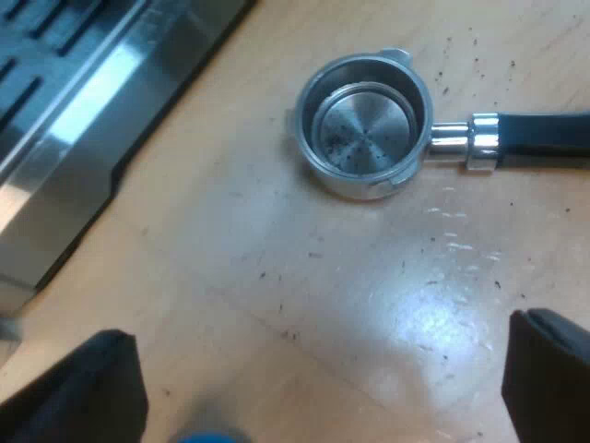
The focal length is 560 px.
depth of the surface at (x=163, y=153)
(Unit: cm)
28.3 cm.

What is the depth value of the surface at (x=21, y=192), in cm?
22.7 cm.

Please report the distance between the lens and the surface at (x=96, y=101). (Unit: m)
0.232 m.

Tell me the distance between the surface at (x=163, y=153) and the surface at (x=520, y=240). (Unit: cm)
17.8 cm.

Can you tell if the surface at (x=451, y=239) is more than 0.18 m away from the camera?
Yep.

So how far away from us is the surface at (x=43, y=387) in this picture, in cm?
9.3 cm.

